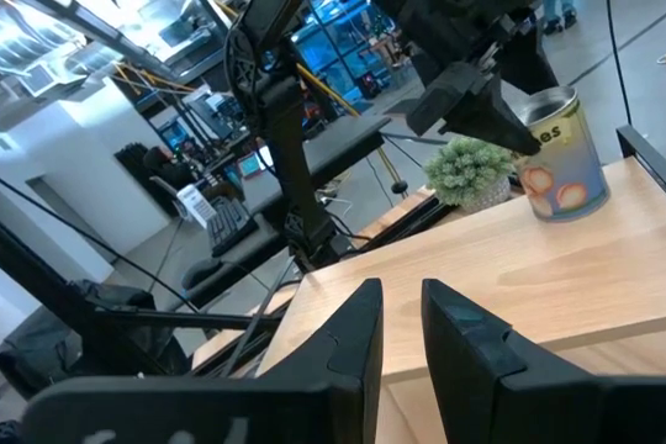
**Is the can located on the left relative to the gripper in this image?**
nope

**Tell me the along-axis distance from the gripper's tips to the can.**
About 224 mm, forward only.

